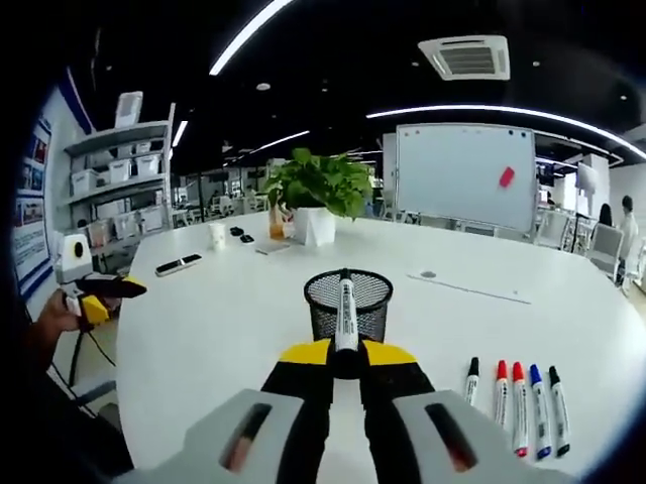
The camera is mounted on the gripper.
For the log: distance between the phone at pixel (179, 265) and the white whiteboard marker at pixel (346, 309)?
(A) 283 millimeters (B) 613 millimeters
(B) 613 millimeters
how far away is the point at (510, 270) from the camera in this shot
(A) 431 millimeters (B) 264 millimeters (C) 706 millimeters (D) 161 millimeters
(A) 431 millimeters
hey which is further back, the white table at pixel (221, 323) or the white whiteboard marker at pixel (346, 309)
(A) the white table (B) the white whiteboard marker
(A) the white table
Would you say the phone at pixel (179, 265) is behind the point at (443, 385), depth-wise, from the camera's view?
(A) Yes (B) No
(A) Yes
